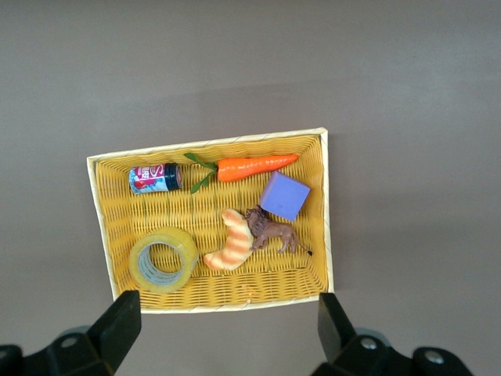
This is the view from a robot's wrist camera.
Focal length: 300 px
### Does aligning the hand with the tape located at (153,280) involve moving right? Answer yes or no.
no

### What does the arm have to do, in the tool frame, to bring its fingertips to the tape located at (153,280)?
16.3 cm to the left, 14.7 cm down and 36.7 cm forward

